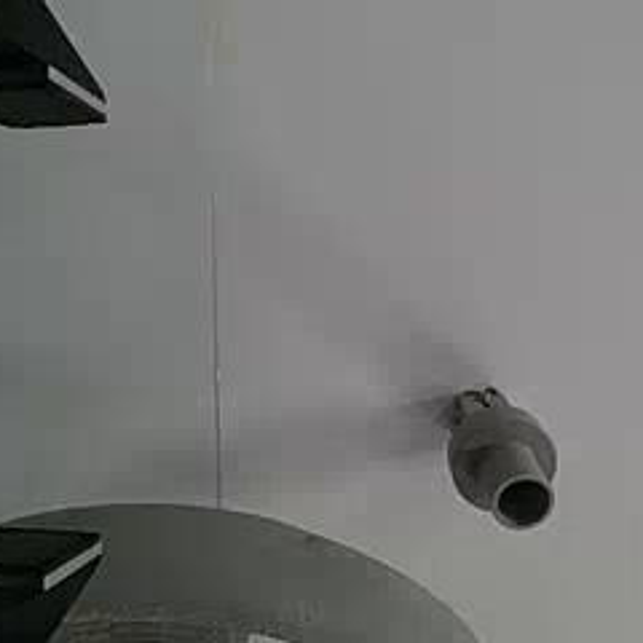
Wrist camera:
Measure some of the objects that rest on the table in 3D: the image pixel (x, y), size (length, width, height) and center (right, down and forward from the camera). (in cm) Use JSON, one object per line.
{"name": "gray metal pipe fitting", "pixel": [502, 462], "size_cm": [6.4, 5.6, 11.3], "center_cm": [11.5, 8.4, 37.9]}

